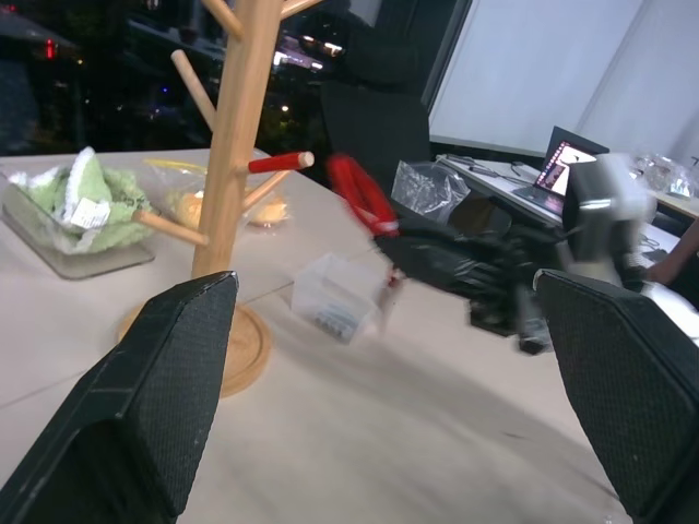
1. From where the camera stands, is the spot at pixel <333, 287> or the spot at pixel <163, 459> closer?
The spot at pixel <163, 459>.
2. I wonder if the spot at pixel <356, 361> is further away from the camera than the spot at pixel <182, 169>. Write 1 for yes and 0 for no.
0
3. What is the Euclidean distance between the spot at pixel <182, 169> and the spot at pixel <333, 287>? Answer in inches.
About 9.7 inches.
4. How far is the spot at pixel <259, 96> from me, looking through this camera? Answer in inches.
About 11.0 inches.
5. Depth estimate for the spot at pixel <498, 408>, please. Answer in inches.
About 16.9 inches.
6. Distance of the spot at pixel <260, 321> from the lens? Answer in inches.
About 16.9 inches.
